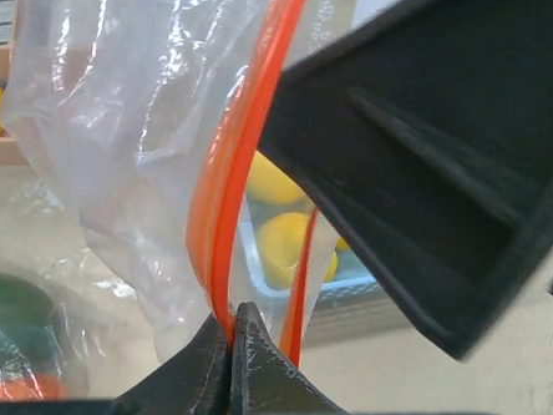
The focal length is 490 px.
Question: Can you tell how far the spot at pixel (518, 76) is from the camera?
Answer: 0.077m or so.

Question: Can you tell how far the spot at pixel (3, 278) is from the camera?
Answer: 0.363m or so.

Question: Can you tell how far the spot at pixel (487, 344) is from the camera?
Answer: 0.459m or so.

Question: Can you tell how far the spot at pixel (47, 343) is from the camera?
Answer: 0.354m or so.

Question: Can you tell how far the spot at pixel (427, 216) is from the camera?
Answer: 0.090m or so.

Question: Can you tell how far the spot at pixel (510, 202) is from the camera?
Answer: 0.077m or so.

